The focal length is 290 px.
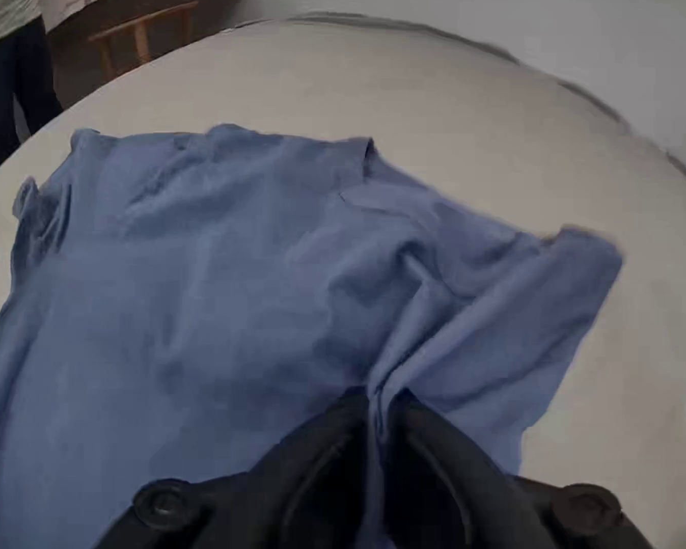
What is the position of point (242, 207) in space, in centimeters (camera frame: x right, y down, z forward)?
(-6.4, -4.1, 17.3)

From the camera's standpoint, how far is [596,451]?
3.94 inches

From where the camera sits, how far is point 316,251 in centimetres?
15.4

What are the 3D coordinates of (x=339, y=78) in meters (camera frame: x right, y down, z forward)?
(-0.010, -0.250, 0.318)

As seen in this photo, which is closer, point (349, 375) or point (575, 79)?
point (349, 375)

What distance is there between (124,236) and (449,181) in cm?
23.9

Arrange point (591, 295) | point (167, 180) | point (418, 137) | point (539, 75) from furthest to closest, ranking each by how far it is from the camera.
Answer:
point (539, 75) → point (418, 137) → point (167, 180) → point (591, 295)

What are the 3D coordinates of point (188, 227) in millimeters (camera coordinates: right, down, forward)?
(-96, -28, 164)

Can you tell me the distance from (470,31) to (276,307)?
44.04 inches

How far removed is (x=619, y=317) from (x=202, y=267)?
28.7 cm

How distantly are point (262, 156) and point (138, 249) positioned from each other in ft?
0.366

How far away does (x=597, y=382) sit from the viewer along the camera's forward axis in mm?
124

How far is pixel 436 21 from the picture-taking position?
2.356 ft

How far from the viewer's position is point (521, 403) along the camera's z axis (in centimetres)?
11.6

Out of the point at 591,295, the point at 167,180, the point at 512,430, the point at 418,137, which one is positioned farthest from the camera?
the point at 418,137

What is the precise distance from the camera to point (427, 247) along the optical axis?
6.18 inches

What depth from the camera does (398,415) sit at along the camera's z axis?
86 mm

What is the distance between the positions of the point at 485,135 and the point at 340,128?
0.160 meters

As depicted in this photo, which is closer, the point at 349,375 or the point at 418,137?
the point at 349,375

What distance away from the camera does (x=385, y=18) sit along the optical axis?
0.737 metres

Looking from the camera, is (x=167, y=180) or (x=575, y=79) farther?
(x=575, y=79)

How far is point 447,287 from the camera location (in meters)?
0.147

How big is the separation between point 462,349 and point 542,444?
0.228 ft
